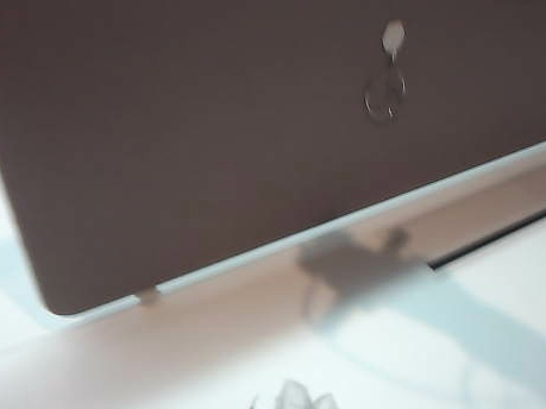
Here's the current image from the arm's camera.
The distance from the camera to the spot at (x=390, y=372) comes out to 52.7 centimetres.
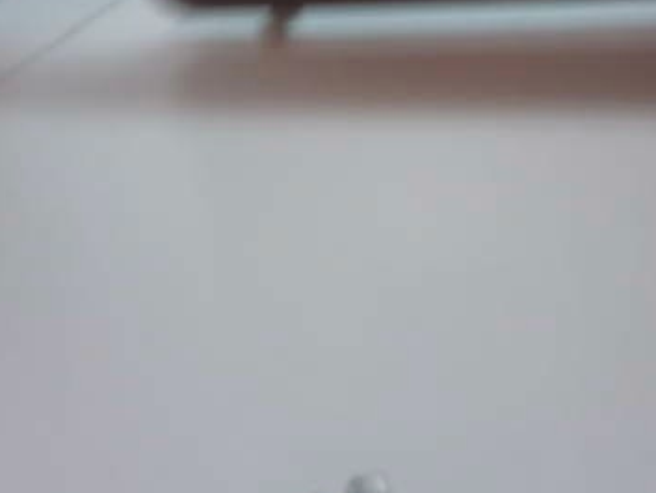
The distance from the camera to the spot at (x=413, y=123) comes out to 50.2 centimetres.
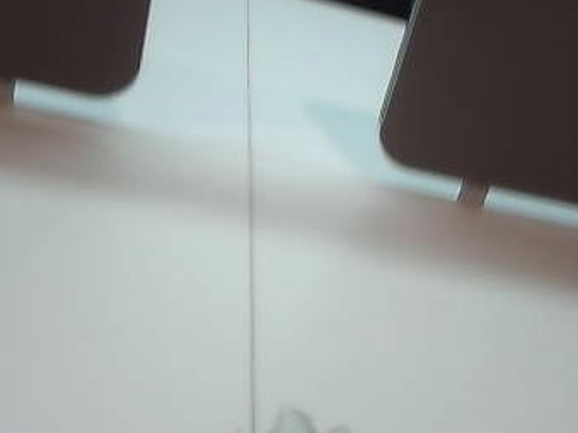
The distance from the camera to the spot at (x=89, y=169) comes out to 55.8 centimetres.
